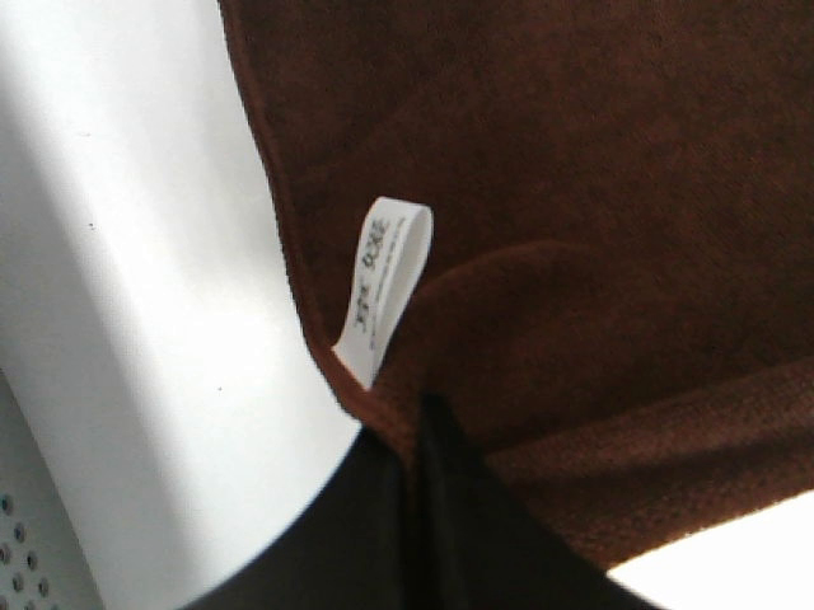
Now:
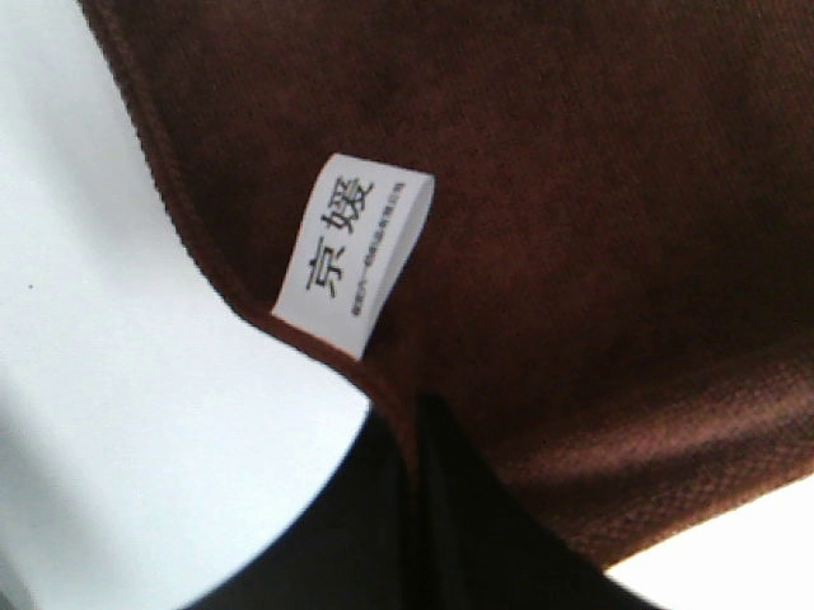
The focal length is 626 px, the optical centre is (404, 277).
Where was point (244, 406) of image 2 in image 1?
hidden
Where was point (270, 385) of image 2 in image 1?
hidden
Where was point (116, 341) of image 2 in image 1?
[265, 430]
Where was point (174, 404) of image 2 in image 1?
[293, 482]
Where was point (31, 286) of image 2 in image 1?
[220, 386]
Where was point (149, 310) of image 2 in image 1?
[294, 410]
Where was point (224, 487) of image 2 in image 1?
hidden
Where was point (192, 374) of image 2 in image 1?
[311, 459]
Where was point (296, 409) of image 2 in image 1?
hidden
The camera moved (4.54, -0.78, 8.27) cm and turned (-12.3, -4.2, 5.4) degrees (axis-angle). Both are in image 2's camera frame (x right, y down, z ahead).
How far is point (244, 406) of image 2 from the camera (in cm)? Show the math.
Same point in image 1: hidden, so can't triangulate
Estimated depth ~ 18.1 cm
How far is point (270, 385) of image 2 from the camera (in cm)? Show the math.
Same point in image 1: hidden, so can't triangulate
Estimated depth ~ 17.9 cm
